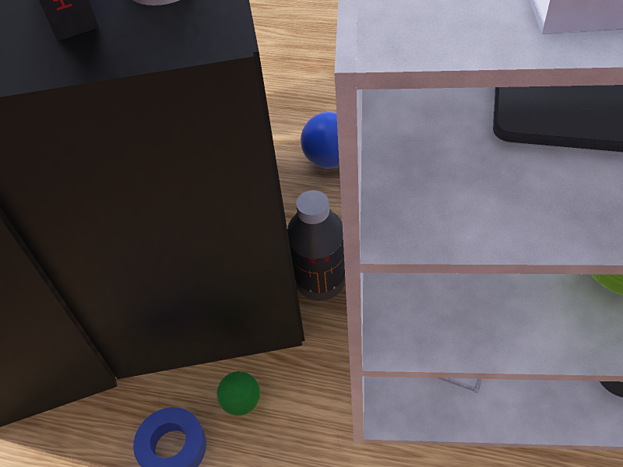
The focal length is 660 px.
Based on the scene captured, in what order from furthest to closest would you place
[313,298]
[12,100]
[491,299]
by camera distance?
[313,298] > [491,299] > [12,100]

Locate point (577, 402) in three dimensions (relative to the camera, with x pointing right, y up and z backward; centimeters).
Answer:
(23.9, -15.2, -59.3)

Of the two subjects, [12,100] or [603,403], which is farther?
[603,403]

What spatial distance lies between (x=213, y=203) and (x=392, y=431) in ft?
0.882

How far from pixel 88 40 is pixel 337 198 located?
412 millimetres

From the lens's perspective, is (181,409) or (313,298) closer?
(181,409)

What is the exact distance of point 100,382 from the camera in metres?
0.625

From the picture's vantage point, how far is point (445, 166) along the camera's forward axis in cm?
41.6

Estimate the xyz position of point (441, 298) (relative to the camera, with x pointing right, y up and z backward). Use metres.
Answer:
(0.101, -0.051, -0.513)

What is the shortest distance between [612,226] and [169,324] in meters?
0.375

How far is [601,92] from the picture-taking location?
436 millimetres

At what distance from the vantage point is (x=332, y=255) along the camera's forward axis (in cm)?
63.4

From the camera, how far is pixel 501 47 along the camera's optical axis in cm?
27.2

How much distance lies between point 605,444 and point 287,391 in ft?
0.930

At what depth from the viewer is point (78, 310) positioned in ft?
1.803

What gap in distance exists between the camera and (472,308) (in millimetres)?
506

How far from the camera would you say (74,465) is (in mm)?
599
